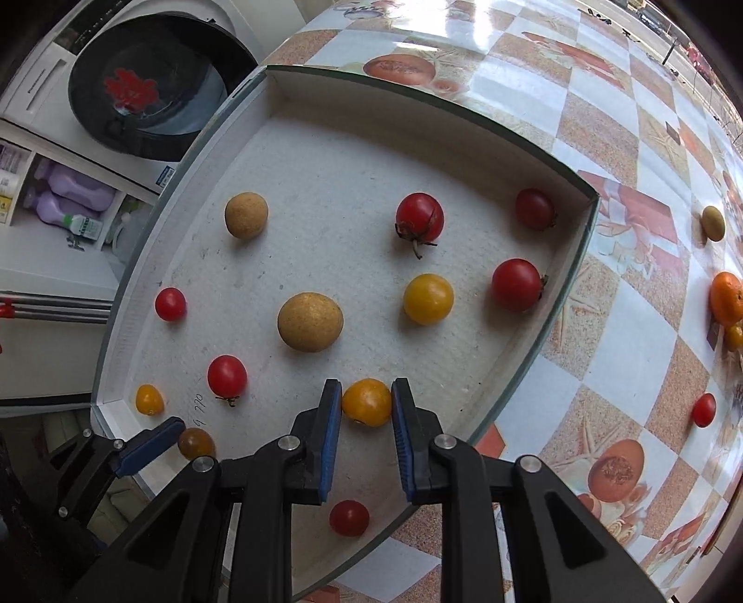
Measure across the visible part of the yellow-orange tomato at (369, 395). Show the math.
True span ≈ 2.0 cm
Endpoints: (360, 421), (376, 379)
Span in the image = √((376 - 360)² + (421 - 379)²) = 45 px
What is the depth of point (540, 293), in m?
0.105
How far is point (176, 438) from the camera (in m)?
0.136
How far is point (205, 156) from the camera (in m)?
0.142
